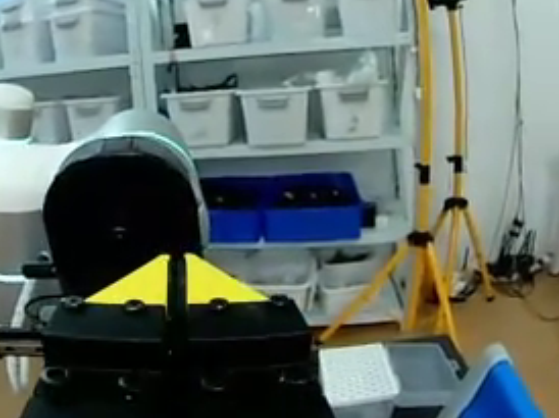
### What's the camera's distance to pixel [253, 121] (m)? Format: JSON
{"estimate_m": 1.70}

### What's the camera's distance to pixel [84, 1] (m)? Format: JSON
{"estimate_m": 1.61}

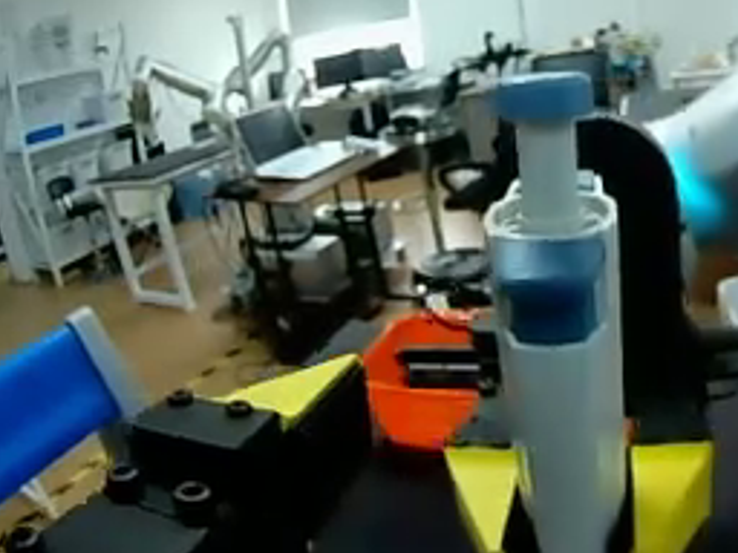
### What's the camera's distance to pixel [546, 12] (m)? Format: JSON
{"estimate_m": 4.81}

### What's the camera's distance to pixel [258, 185] (m)? Format: JSON
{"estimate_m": 2.24}

